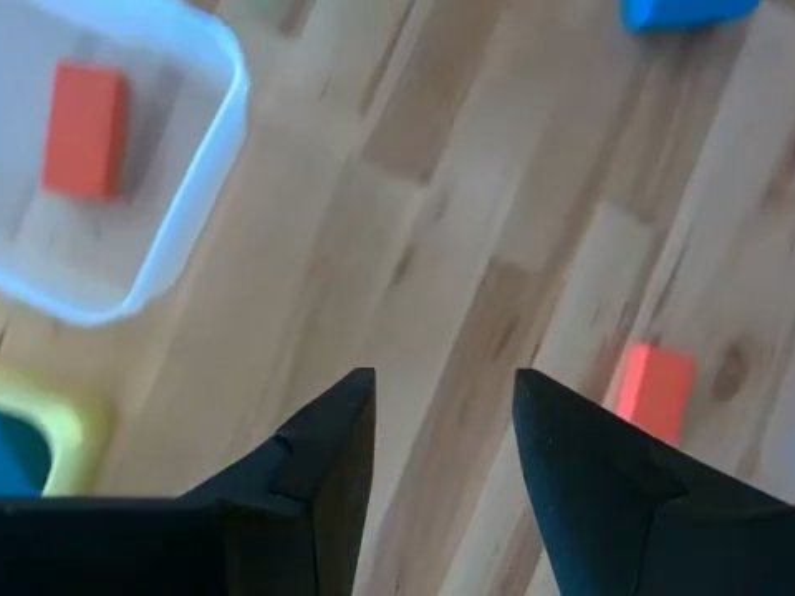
In real life, the red block at (90, 98) is about 6.0 centimeters long.
